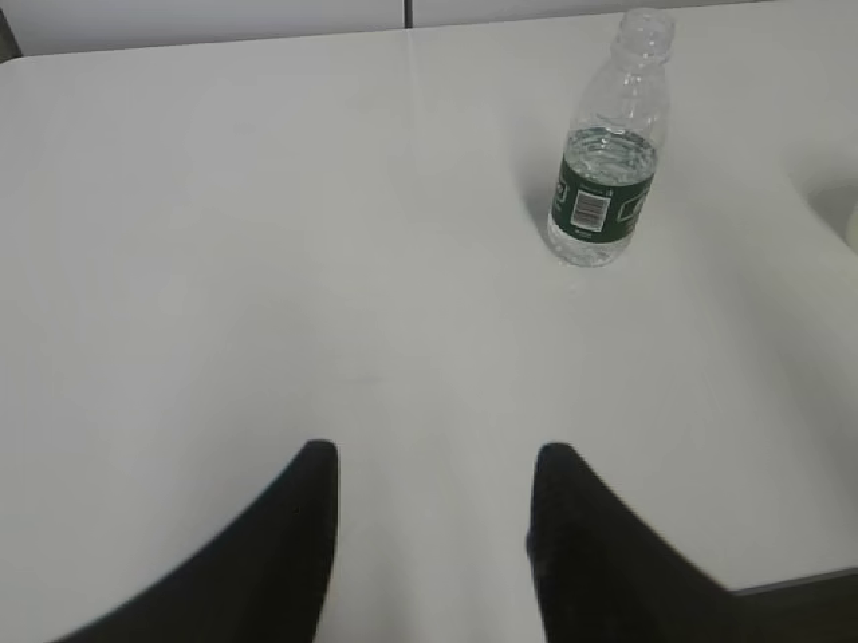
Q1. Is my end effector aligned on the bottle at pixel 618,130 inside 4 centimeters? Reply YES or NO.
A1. NO

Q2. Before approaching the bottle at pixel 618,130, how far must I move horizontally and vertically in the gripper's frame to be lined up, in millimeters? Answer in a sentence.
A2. In the gripper frame, pointing the fingers straight at the bottle at pixel 618,130 calls for a shift of 102 millimeters to the right and 31 millimeters up.

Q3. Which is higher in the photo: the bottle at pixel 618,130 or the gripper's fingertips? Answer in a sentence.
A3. In the photo, the bottle at pixel 618,130 appears higher than the gripper's fingertips.

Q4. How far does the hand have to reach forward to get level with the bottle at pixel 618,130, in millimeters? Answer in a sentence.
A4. The forward distance from the fingertips along the approach axis to the bottle at pixel 618,130 is 285 millimeters.

